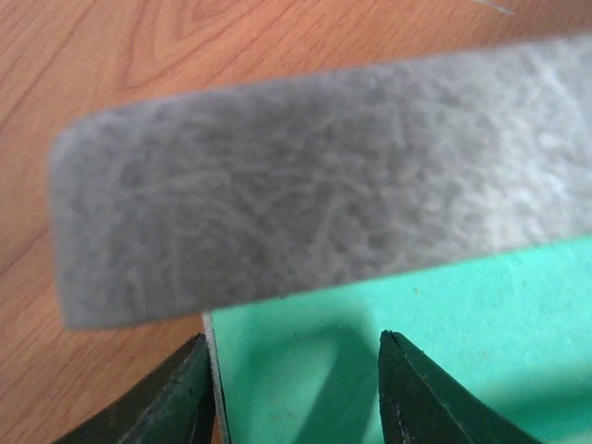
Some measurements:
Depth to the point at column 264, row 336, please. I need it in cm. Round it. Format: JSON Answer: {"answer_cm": 10}
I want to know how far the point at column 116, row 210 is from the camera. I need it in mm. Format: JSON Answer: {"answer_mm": 106}
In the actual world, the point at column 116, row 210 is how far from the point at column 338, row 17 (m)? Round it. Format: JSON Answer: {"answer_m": 0.10}
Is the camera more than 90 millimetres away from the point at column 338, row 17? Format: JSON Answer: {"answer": true}
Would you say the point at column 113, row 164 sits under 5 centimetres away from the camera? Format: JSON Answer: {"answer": false}
